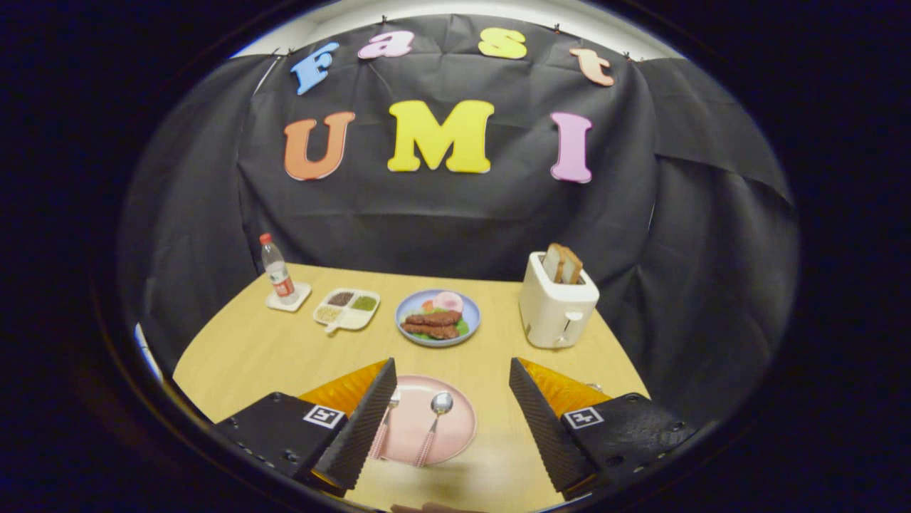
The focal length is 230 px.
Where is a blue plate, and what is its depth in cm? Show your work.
Location: (409, 307)
Endpoints: (395, 318), (480, 318)
Size in the image = 480 − 395 = 85 px
Actual size ≈ 20.8 cm
Distance from the camera = focal length × actual size ÷ size in the image = 230 × 20.8 ÷ 85 = 56.3 cm
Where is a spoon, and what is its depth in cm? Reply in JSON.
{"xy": [441, 403], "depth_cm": 32.2}
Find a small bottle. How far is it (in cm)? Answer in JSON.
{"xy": [273, 261], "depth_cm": 41.9}
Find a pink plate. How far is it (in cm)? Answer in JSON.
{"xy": [413, 415], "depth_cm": 29.1}
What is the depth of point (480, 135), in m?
0.629
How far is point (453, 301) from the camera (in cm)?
60.7
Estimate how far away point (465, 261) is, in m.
0.832
